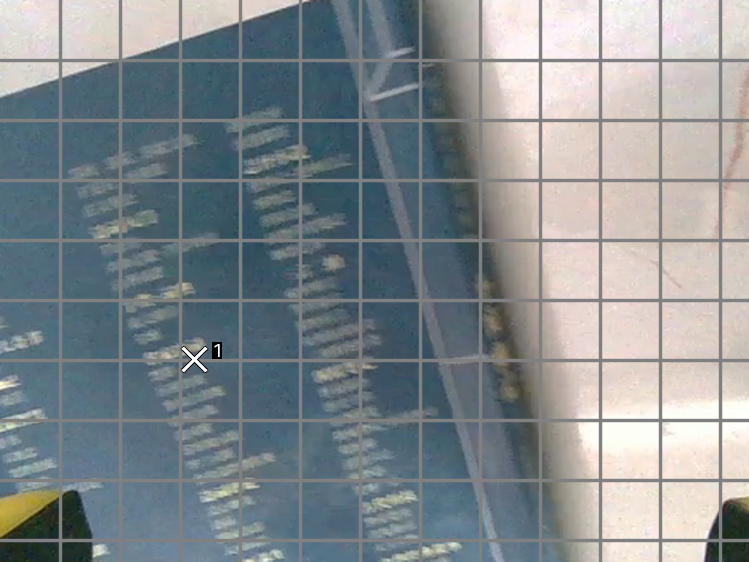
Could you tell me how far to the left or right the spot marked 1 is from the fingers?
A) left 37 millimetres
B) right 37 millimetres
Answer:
A)
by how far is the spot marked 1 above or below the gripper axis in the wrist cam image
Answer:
Up 9 millimetres
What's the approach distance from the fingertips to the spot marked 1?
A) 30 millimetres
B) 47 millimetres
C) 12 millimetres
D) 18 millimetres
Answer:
A)
